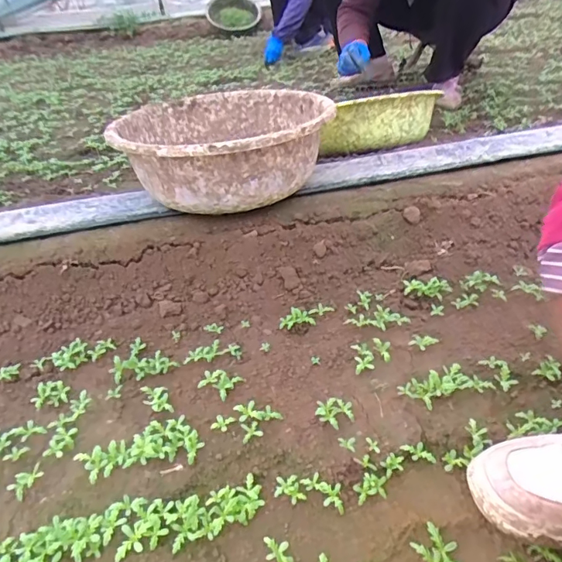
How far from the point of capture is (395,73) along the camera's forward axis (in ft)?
6.312

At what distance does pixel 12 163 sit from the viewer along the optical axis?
52.57 inches

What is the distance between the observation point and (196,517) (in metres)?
0.441

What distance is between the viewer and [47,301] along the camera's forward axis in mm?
694

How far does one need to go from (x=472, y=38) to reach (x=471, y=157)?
2.618ft

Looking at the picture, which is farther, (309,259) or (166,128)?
(166,128)

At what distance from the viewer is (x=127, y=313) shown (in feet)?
2.252

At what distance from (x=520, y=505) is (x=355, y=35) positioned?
1.449m

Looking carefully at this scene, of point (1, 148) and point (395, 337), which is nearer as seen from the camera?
point (395, 337)

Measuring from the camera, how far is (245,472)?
49.4 cm

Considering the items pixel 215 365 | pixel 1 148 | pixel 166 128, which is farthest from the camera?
pixel 1 148

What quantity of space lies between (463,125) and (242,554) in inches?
50.06

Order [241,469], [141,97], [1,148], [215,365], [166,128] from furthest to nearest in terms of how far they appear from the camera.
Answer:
[141,97] → [1,148] → [166,128] → [215,365] → [241,469]

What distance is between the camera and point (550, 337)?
605 millimetres

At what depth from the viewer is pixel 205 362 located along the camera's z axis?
0.601 meters

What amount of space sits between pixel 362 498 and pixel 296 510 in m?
0.070

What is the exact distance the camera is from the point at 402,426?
51.3 cm

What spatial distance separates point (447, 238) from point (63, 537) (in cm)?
66.5

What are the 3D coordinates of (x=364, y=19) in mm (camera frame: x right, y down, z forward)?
(271, -843, 1478)

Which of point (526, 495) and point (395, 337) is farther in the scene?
point (395, 337)

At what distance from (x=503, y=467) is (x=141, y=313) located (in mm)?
504

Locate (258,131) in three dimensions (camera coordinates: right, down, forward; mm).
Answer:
(-50, -326, 998)

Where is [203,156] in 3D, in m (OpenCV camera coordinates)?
(-0.112, -0.178, 0.657)
